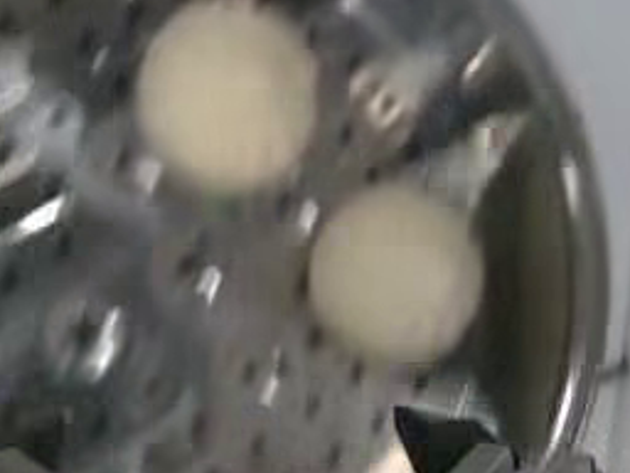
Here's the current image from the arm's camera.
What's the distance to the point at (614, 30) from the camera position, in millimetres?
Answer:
618
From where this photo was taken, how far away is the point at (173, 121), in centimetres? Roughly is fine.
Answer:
31
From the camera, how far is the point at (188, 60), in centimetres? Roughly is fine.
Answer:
31
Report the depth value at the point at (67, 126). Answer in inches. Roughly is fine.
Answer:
13
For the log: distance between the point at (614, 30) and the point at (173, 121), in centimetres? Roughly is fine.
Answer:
42
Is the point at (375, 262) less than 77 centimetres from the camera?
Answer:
Yes.
